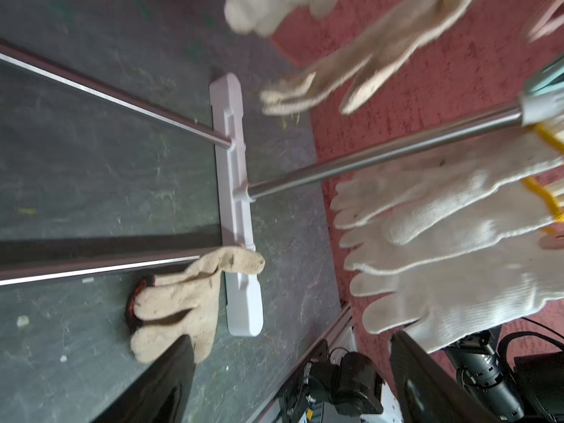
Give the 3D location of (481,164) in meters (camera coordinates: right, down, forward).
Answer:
(0.171, -0.038, 0.196)

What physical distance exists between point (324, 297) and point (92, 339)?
1.679 feet

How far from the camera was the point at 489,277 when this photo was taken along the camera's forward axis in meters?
0.189

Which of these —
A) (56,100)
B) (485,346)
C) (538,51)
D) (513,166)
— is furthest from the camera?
(538,51)

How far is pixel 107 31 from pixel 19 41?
91 mm

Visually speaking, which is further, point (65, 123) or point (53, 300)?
point (65, 123)

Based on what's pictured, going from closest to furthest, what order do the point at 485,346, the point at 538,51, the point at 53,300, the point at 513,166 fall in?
the point at 513,166
the point at 53,300
the point at 485,346
the point at 538,51

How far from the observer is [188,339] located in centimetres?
9.4

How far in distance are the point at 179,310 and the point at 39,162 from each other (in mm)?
182

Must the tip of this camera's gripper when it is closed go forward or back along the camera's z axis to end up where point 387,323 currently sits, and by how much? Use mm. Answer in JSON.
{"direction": "forward", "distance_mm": 106}

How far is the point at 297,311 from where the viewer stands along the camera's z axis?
1.717ft

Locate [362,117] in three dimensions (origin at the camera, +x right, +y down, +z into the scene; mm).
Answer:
(253, -278, 735)

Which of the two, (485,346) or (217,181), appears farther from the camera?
(217,181)

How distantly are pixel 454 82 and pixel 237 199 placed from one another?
0.644m

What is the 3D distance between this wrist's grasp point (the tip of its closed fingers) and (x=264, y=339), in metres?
0.365

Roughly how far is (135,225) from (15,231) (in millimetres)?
91

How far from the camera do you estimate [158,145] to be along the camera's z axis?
1.040ft

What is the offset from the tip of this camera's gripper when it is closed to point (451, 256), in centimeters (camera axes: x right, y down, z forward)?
(13.4, -1.6, 9.3)

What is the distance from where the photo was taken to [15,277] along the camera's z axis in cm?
18.9

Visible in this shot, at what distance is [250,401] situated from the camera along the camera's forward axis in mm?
371

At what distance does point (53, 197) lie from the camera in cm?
22.5

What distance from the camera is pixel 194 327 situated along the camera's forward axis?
0.289 meters

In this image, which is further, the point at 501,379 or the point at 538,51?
the point at 538,51

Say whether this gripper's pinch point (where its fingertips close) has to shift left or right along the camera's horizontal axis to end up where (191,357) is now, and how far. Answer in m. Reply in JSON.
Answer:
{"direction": "left", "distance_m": 0.040}

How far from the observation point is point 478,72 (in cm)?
57.1

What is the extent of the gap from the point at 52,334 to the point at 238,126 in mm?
313

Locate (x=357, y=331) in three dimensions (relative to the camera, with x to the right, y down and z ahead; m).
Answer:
(0.246, 0.364, 0.763)
